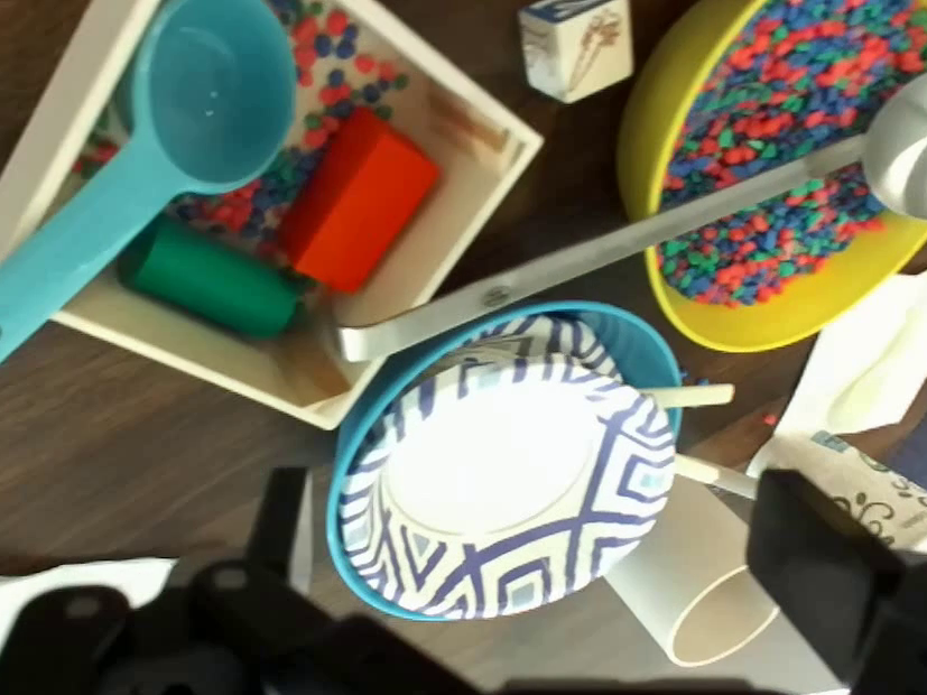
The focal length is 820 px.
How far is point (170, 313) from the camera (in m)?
0.30
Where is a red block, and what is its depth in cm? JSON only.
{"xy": [350, 214], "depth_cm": 30.0}
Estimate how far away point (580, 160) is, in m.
0.36
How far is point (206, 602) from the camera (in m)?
0.11
